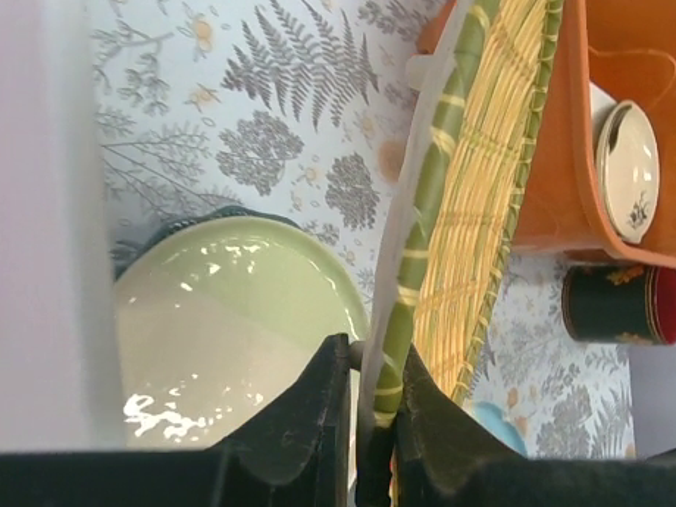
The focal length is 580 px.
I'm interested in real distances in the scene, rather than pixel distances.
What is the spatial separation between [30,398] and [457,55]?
165 mm

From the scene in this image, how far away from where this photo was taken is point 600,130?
1.999ft

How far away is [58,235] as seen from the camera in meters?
0.159

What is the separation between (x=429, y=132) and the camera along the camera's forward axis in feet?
0.328

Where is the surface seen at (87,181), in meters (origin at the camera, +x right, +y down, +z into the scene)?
(-0.068, -0.019, 0.162)

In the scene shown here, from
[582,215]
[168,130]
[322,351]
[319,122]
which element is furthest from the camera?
[319,122]

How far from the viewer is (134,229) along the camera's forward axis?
345mm

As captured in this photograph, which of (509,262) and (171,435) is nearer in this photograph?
(171,435)

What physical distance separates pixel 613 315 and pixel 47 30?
648mm

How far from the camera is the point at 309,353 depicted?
0.369 meters

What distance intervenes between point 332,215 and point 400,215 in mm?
349

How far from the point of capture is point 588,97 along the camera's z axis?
15.54 inches

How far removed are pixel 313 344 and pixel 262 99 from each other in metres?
0.177

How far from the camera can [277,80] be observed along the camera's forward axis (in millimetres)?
426

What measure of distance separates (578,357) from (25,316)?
68.6 cm

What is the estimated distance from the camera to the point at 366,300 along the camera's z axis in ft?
1.534

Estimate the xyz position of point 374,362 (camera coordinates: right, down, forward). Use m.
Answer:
(0.007, 0.020, 0.107)

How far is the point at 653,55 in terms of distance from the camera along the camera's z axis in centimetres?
66.4

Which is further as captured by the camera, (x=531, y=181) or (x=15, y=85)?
(x=531, y=181)

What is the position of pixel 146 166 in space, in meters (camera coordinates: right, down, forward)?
(-0.114, -0.051, 0.354)

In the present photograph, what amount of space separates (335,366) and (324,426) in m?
0.032

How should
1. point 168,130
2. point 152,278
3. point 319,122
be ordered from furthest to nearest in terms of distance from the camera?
point 319,122
point 168,130
point 152,278

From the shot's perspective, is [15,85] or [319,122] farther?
[319,122]
